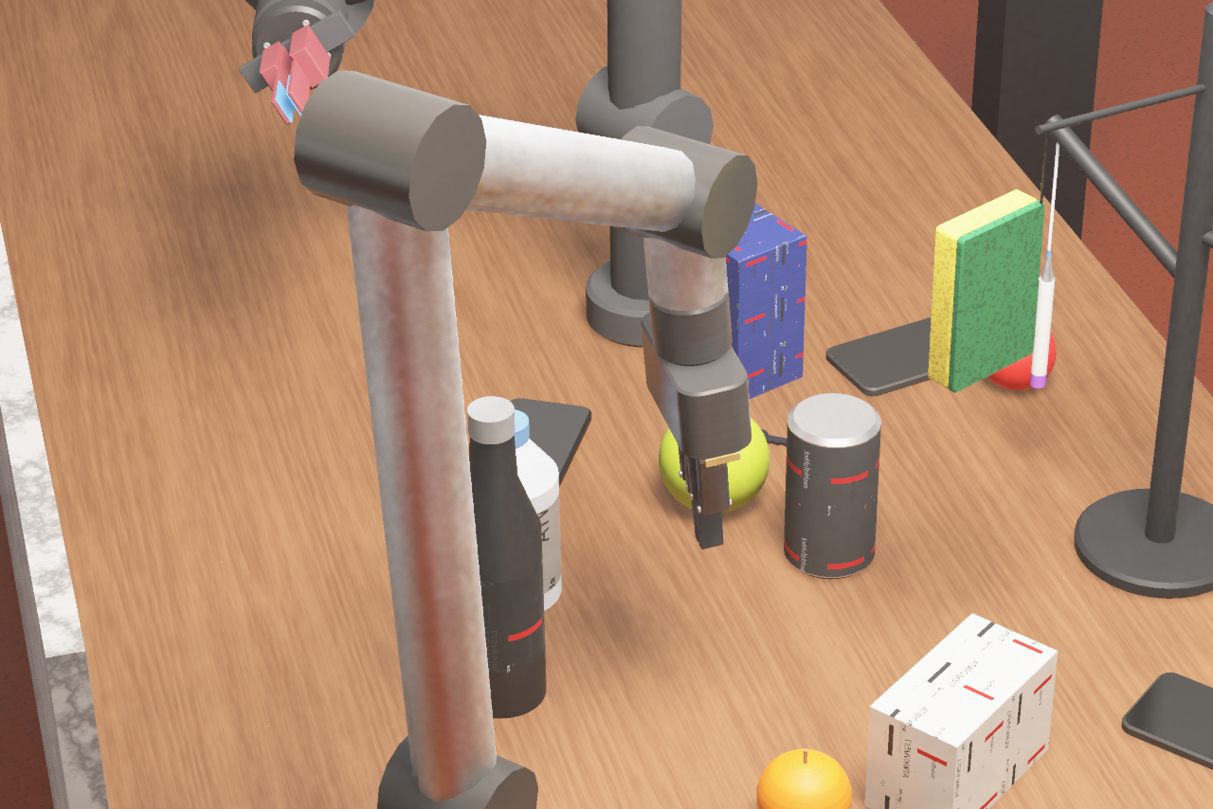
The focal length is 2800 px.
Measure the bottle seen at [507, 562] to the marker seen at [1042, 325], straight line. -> 0.47 meters
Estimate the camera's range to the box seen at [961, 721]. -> 1.75 meters
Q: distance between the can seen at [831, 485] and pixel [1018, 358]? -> 0.20 meters
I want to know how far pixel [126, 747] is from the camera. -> 1.87 meters
